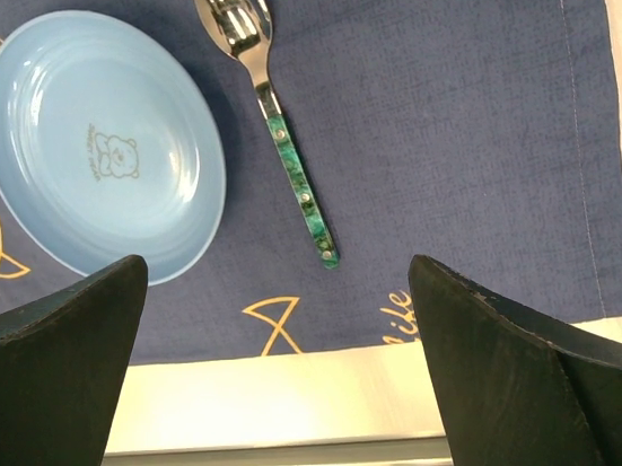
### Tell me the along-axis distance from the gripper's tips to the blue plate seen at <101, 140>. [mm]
167 millimeters.

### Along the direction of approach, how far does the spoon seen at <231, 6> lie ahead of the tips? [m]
0.165 meters.

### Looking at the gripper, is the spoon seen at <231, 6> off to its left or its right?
Left.

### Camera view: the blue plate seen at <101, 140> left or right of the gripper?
Left.

